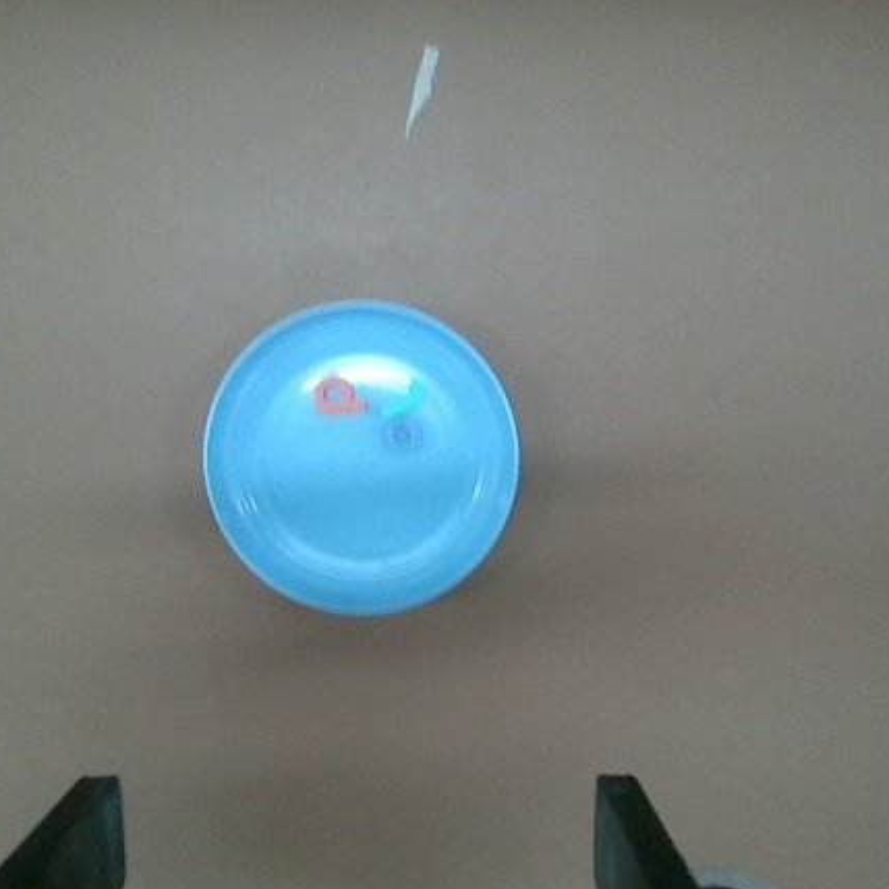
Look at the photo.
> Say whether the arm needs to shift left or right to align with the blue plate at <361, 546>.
Left
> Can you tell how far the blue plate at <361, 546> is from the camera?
53.0 cm
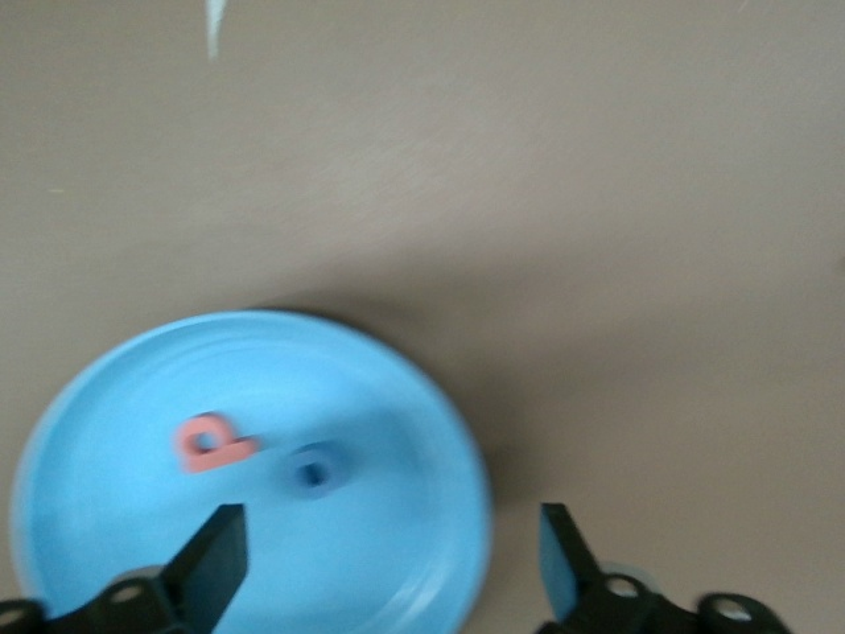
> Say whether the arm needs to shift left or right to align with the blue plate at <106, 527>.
Left
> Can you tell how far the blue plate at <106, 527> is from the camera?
22.8 cm
